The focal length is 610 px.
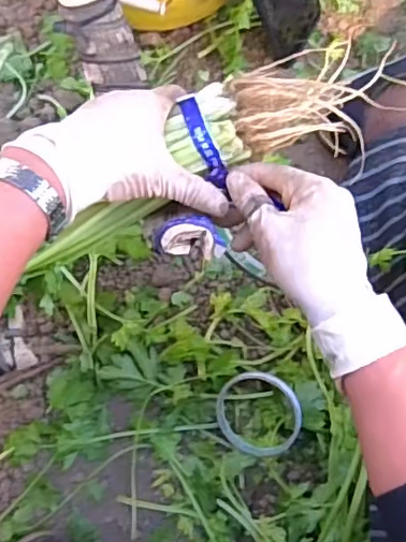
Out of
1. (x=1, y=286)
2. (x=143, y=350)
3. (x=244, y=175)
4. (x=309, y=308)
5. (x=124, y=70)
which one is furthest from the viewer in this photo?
(x=143, y=350)

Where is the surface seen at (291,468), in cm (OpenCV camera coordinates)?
(8.8, 19.7, 61.0)

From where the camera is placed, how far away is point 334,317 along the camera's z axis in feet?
1.184

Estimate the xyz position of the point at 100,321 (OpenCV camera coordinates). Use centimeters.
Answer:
(-10.5, 5.2, 62.5)

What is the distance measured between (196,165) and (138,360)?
10.40 inches

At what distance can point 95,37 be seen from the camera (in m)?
0.440

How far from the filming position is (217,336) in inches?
24.86

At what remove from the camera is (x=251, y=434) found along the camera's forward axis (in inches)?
24.50

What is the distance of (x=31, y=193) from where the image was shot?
0.327 m

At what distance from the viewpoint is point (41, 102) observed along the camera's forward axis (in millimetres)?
669

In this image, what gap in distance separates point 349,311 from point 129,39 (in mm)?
254

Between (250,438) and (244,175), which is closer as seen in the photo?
(244,175)

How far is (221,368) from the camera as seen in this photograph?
0.611 metres

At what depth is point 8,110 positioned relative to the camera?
0.662m

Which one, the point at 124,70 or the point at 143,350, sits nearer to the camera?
the point at 124,70

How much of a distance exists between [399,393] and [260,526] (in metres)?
0.319

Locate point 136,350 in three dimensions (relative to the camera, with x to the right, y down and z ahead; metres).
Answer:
(-0.067, 0.080, 0.614)

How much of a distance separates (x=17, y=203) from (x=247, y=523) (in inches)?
16.81

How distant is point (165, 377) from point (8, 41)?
15.66 inches

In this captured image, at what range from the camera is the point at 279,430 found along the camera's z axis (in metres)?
0.607

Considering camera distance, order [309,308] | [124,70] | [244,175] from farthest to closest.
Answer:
[124,70] > [244,175] > [309,308]

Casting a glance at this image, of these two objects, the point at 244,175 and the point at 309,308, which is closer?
the point at 309,308

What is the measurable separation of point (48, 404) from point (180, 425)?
0.136 m
